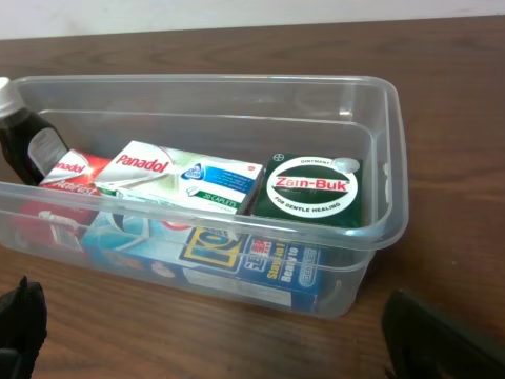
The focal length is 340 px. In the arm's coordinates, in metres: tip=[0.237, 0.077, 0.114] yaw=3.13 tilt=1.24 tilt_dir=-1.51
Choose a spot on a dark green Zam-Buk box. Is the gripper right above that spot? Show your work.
Dark green Zam-Buk box: at (311, 185)
Going straight down, the gripper lands: below the picture
Offset right in the picture: about 0.049 m
Offset up in the picture: about 0.115 m
Picture right, in the arm's axes = (cos(yaw), sin(yaw)) = (cos(3.13), sin(3.13)) = (-1.000, 0.012)
Picture up, in the arm's axes = (-sin(yaw), cos(yaw)) = (-0.012, -1.000)
Move = offset right * picture right + offset up * picture up = 0.049 * (-1.000, 0.012) + 0.115 * (-0.012, -1.000) = (-0.050, -0.114) m
New position = tip + move = (0.237, 0.077) + (-0.050, -0.114) = (0.187, -0.037) m
Distance to move = sqrt((-0.050)^2 + (-0.114)^2) = 0.124 m
Lined up (within 0.02 m)? 0.124 >= 0.02, so no
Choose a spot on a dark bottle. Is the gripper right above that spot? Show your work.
Dark bottle: at (31, 140)
Going straight down, the gripper lands: below the picture
Offset right in the picture: about -0.172 m
Offset up in the picture: about 0.193 m
Picture right, in the arm's axes = (cos(yaw), sin(yaw)) = (cos(3.13), sin(3.13)) = (-1.000, 0.012)
Picture up, in the arm's axes = (-sin(yaw), cos(yaw)) = (-0.012, -1.000)
Move = offset right * picture right + offset up * picture up = -0.172 * (-1.000, 0.012) + 0.193 * (-0.012, -1.000) = (0.170, -0.195) m
New position = tip + move = (0.237, 0.077) + (0.170, -0.195) = (0.407, -0.118) m
Distance to move = sqrt(0.170^2 + (-0.195)^2) = 0.259 m
Lined up (within 0.02 m)? 0.259 >= 0.02, so no
